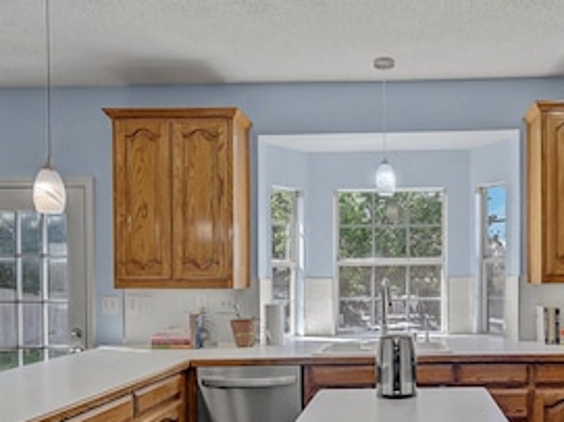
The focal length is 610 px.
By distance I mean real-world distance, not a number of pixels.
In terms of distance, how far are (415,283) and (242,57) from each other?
2123 millimetres

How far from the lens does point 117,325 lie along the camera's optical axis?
4295 mm

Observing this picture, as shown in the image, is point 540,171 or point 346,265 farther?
point 346,265

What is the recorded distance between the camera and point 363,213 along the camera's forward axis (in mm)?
4857

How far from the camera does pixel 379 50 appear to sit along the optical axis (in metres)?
3.56

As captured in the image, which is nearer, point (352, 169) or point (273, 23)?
point (273, 23)

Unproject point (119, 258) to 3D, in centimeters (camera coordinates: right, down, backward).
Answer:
(-95, 32, -396)

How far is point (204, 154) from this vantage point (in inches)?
153

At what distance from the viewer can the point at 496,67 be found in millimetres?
3711

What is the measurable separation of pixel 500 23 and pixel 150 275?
2.49 m

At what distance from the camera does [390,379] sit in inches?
80.5

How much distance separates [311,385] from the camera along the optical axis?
3368 millimetres

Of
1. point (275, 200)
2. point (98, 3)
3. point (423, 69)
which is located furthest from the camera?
point (275, 200)

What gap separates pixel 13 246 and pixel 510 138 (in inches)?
136

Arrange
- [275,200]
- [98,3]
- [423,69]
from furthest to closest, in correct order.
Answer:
[275,200], [423,69], [98,3]

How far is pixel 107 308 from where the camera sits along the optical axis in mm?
4310

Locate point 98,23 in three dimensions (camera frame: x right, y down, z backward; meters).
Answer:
(-0.88, -0.92, -3.43)

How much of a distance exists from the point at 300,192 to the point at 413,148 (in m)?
0.95

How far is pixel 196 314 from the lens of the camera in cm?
402

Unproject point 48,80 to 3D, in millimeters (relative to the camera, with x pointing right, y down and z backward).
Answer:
(-1436, -807, -4392)

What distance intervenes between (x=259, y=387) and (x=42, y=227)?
1999mm

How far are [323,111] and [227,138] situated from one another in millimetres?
710
